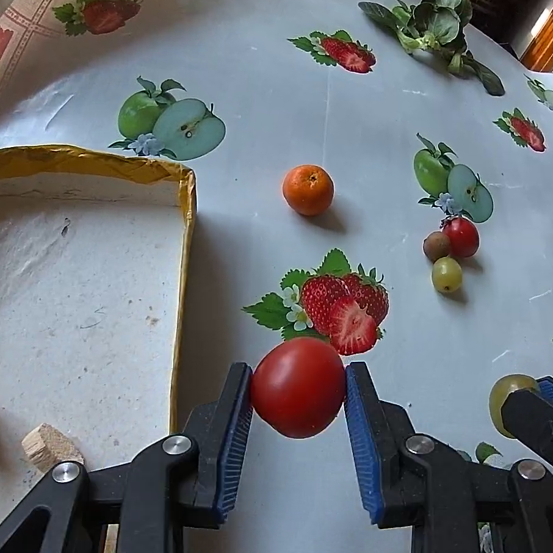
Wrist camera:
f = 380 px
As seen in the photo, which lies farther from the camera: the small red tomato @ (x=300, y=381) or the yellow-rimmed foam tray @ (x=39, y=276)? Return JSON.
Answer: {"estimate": "yellow-rimmed foam tray"}
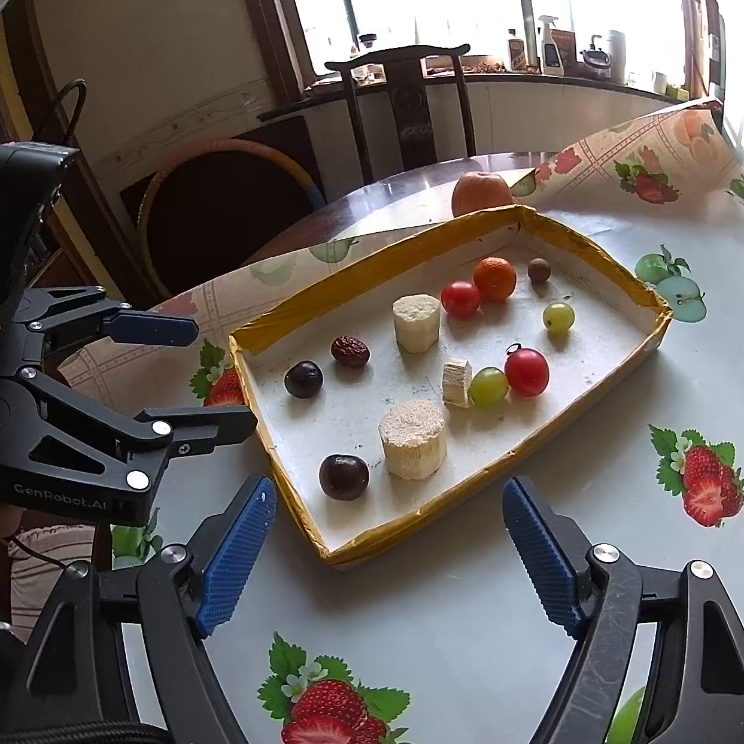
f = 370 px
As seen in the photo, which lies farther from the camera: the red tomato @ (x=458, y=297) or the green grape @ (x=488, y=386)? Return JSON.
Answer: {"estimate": "red tomato"}
